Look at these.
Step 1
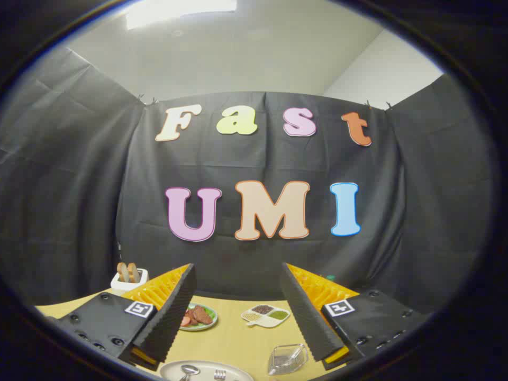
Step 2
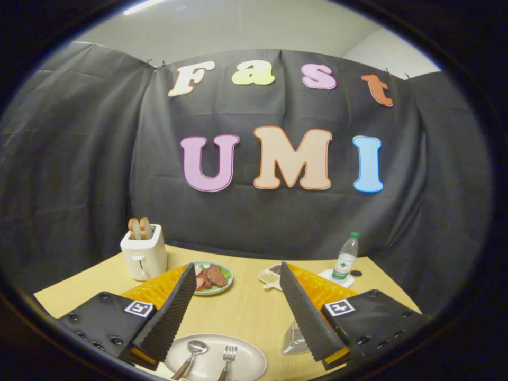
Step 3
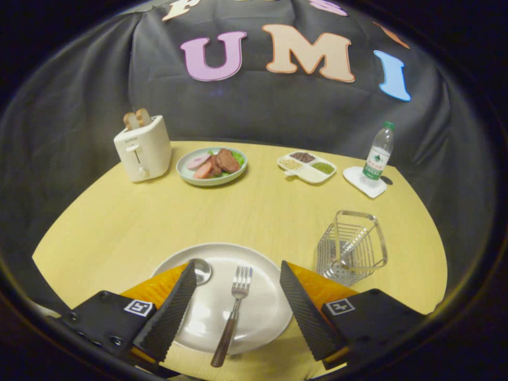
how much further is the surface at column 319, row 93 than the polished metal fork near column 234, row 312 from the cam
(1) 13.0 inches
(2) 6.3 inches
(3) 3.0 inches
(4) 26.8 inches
1
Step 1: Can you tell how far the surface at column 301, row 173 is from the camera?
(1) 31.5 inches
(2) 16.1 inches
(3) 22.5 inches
1
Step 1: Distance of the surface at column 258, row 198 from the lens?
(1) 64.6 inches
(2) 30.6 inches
2
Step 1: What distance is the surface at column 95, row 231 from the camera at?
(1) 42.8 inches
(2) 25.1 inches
2
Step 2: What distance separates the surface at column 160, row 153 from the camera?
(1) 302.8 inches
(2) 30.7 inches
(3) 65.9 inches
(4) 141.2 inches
2
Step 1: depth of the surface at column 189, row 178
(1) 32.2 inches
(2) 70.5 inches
1
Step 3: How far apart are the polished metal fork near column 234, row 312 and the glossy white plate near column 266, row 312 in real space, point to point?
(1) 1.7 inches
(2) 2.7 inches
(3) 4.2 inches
1
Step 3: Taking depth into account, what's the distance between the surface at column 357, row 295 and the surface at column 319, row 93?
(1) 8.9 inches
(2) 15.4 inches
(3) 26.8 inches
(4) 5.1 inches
3
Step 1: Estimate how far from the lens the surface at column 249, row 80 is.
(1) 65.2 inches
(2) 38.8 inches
1
